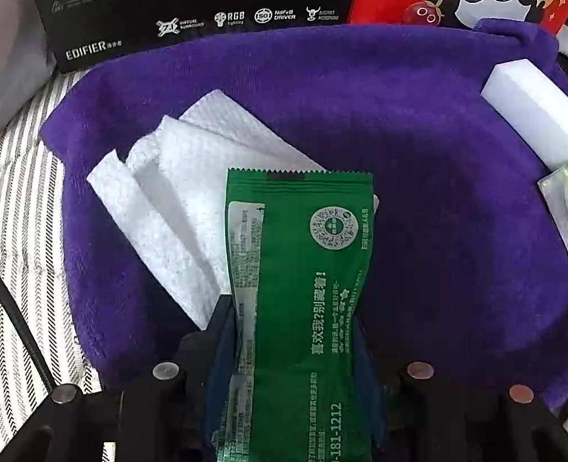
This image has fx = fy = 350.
<question>8 inches — is point column 118, row 190 closer than that to the camera?</question>
<answer>yes</answer>
<question>What is the depth value of point column 367, row 20 in inches? Round it. Tell me briefly.</question>
<answer>8 inches, roughly.</answer>
<question>Point column 20, row 362 and point column 367, row 20: distance in inches? Round it. Tell me briefly.</question>
<answer>Around 11 inches, point to point.</answer>
<question>please estimate depth for point column 259, row 444
Measure in inches. Round it. Tell me briefly.</question>
<answer>Maybe 4 inches.</answer>
<question>Range to point column 349, row 56 in inches? Round it. Tell me briefly.</question>
<answer>Looks like 7 inches.</answer>
